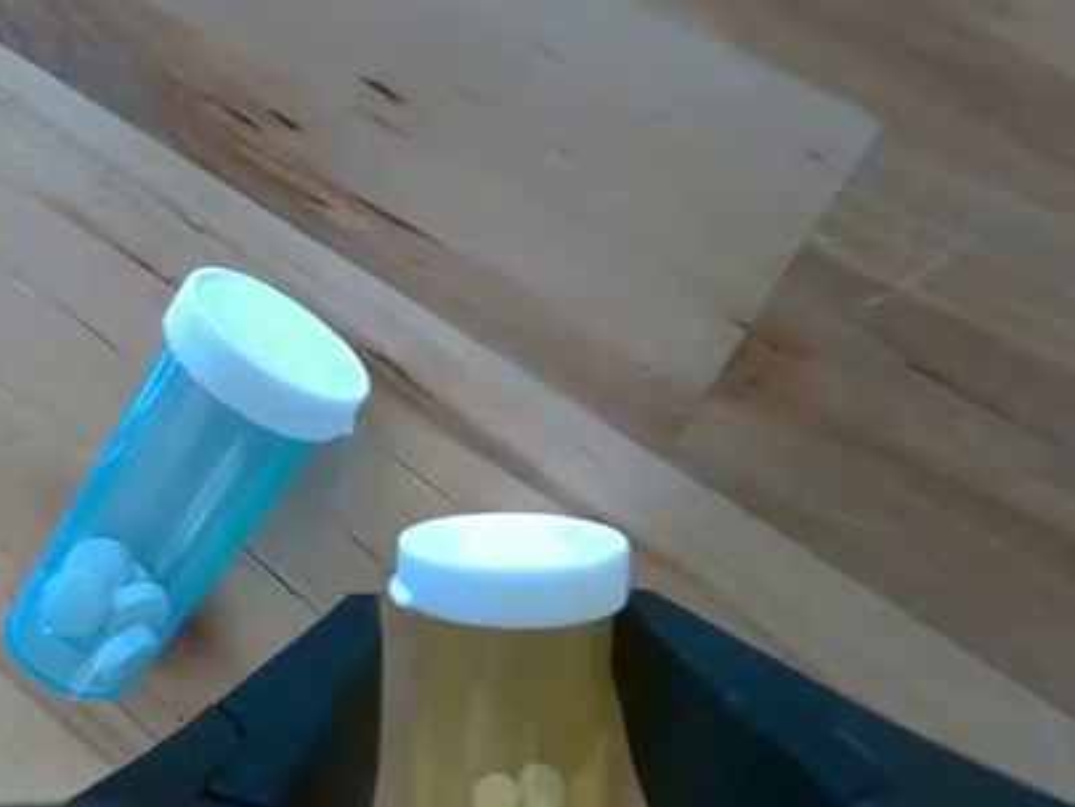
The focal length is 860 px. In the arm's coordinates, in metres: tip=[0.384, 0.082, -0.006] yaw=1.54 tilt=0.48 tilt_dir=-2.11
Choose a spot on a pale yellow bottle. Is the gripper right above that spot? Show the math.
Pale yellow bottle: at (508, 593)
Where the gripper would land: (517, 623)
Error right in the picture: about 0.004 m
Error up in the picture: about 0.007 m
Picture right, in the arm's axes = (cos(yaw), sin(yaw)) = (cos(1.54), sin(1.54)) = (0.031, 1.000)
Picture up, in the arm's axes = (-sin(yaw), cos(yaw)) = (-1.000, 0.031)
Move = error right * picture right + error up * picture up = 0.004 * (0.031, 1.000) + 0.007 * (-1.000, 0.031) = (-0.007, 0.004) m
Target = tip + move = (0.384, 0.082) + (-0.007, 0.004) = (0.377, 0.086) m
Distance to move = sqrt((-0.007)^2 + 0.004^2) = 0.008 m
Lined up (within 0.02 m)? 0.008 < 0.02, so yes
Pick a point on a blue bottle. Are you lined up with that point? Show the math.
Blue bottle: at (253, 388)
Where the gripper would land: (517, 623)
Error right in the picture: about -0.029 m
Error up in the picture: about 0.029 m
Picture right, in the arm's axes = (cos(yaw), sin(yaw)) = (cos(1.54), sin(1.54)) = (0.031, 1.000)
Picture up, in the arm's axes = (-sin(yaw), cos(yaw)) = (-1.000, 0.031)
Move = error right * picture right + error up * picture up = -0.029 * (0.031, 1.000) + 0.029 * (-1.000, 0.031) = (-0.030, -0.028) m
Target = tip + move = (0.384, 0.082) + (-0.030, -0.028) = (0.354, 0.054) m
Distance to move = sqrt((-0.030)^2 + (-0.028)^2) = 0.041 m
Lined up (within 0.02 m)? 0.041 >= 0.02, so no
